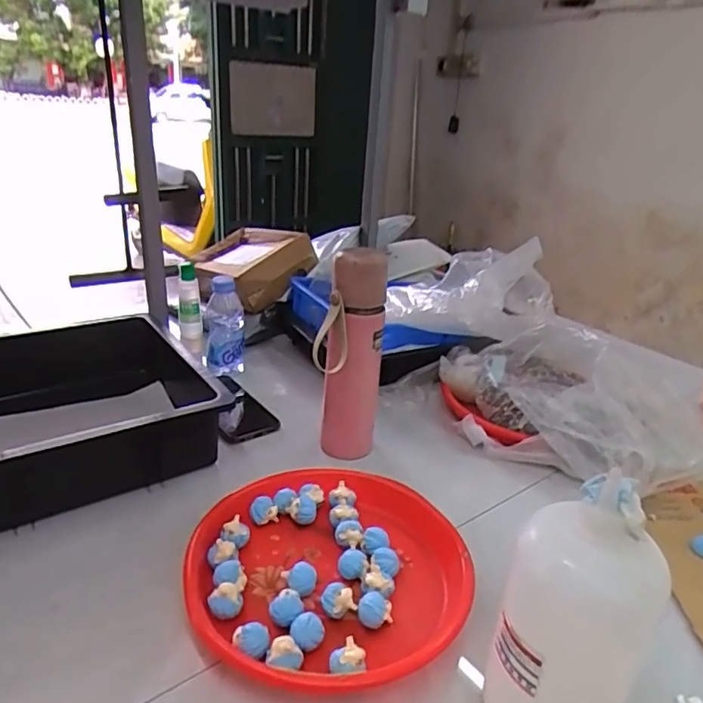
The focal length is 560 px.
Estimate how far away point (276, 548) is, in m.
0.507
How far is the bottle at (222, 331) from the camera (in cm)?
86.3
